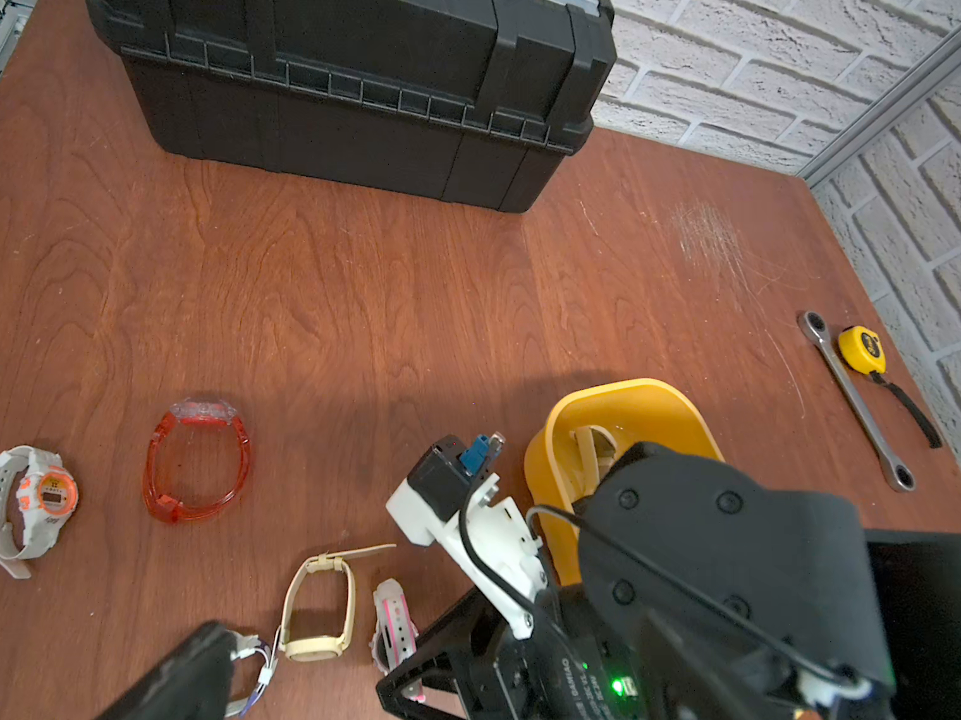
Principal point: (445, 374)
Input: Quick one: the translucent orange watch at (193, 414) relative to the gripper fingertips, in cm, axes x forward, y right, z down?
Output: [19.5, -16.9, -3.3]
